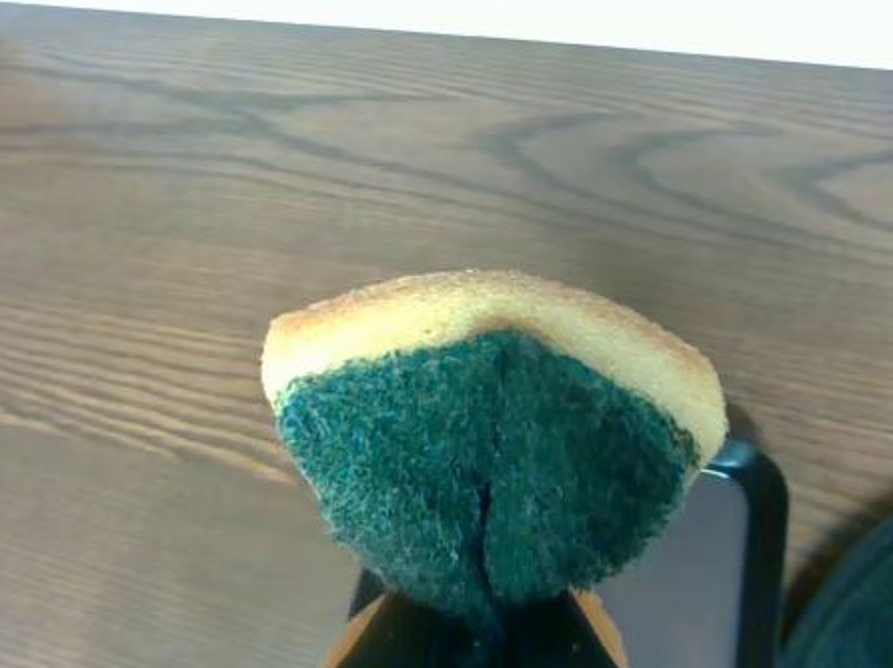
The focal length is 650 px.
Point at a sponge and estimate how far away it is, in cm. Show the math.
Pixel: (493, 445)
Edges: (437, 273), (583, 589)
Size in the image = sqrt((583 - 437)^2 + (589 - 273)^2) = 348 px
Physical size ≈ 4.2 cm
Distance from the camera = focal length * physical size / size in the image = 650 * 4.2 / 348 = 7.8 cm
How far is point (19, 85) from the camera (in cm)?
52.5
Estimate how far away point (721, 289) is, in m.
0.387
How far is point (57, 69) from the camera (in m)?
0.527
